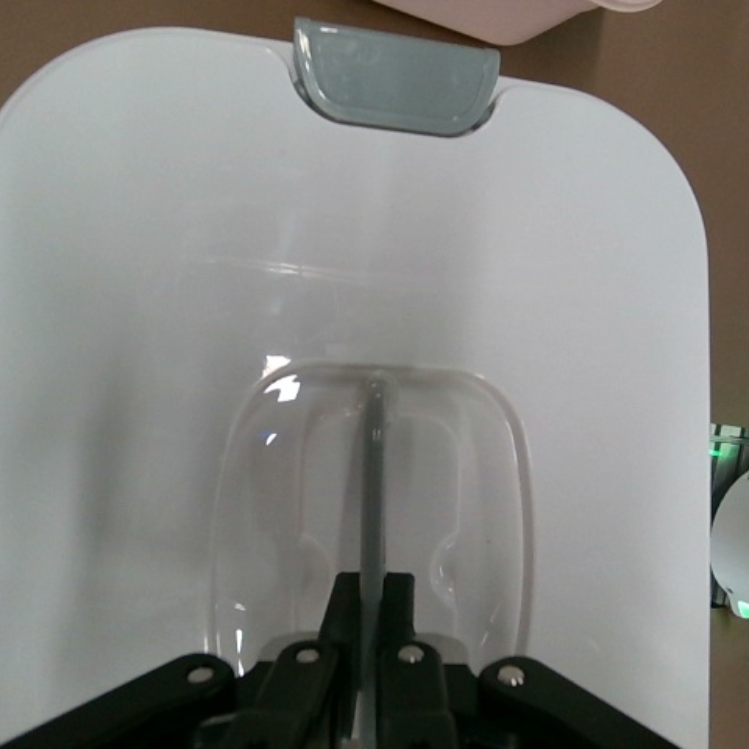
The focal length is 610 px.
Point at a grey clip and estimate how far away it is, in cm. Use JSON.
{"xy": [376, 78], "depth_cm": 18.5}
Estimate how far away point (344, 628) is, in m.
0.131
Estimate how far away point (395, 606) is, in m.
0.140
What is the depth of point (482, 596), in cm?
20.6
